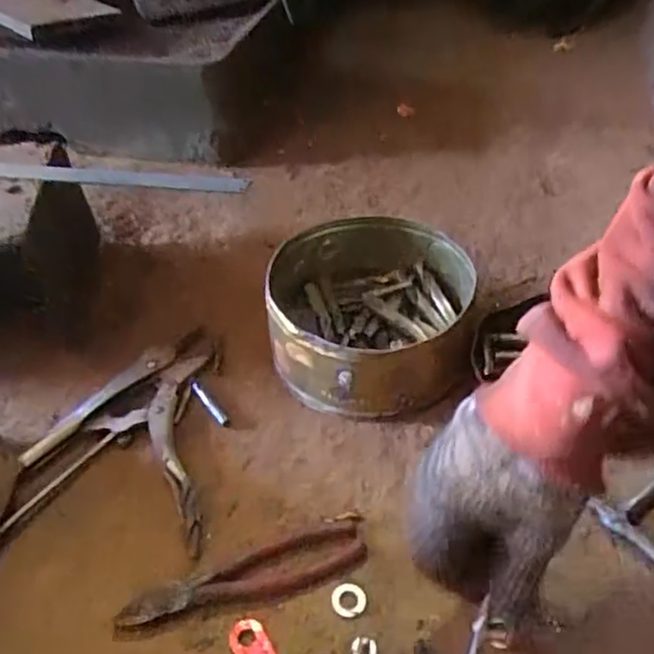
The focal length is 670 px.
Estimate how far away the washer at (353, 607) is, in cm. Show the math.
Opposite edges: (349, 582), (349, 619)
Real span across the view ≈ 2.6 cm
Span in pixels = 619 - 582 = 37 px
Depth = focal length * real span / span in pixels = 670 * 2.6 / 37 = 47.1 cm
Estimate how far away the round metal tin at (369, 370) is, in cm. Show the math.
Opposite edges: (267, 317), (475, 317)
Real span across the view ≈ 19.4 cm
Span in pixels = 475 - 267 = 208 px
Depth = focal length * real span / span in pixels = 670 * 19.4 / 208 = 62.5 cm
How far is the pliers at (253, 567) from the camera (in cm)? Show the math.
Opposite edges: (116, 628), (358, 536)
Real span across the view ≈ 18.3 cm
Span in pixels = sqrt((358 - 116)^2 + (628 - 536)^2) = 259 px
Depth = focal length * real span / span in pixels = 670 * 18.3 / 259 = 47.3 cm
